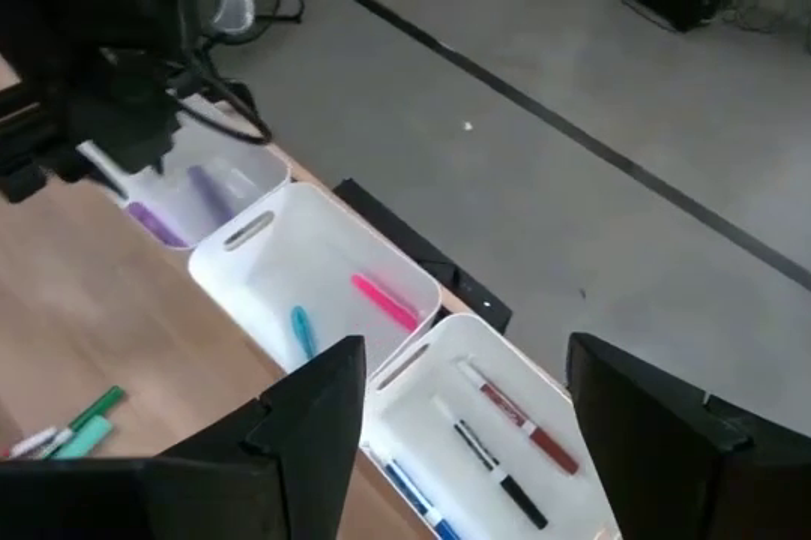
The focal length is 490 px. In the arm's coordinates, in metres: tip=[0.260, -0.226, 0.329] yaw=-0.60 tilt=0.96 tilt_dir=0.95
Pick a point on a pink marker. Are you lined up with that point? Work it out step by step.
Pink marker: at (385, 297)
Where the gripper would land, going straight down: (431, 531)
Offset right in the image ≈ -0.046 m
Offset up in the image ≈ 0.207 m
Image right, in the arm's axes = (cos(yaw), sin(yaw)) = (cos(-0.60), sin(-0.60)) = (0.825, -0.565)
Image up, in the arm's axes = (-sin(yaw), cos(yaw)) = (0.565, 0.825)
Move = offset right × image right + offset up × image up = -0.046 × (0.825, -0.565) + 0.207 × (0.565, 0.825) = (0.079, 0.197) m
New position = tip + move = (0.260, -0.226) + (0.079, 0.197) = (0.339, -0.029) m
Distance to move = √(0.079² + 0.197²) = 0.212 m
Lined up (within 0.02 m)? 0.212 ≥ 0.02, so no
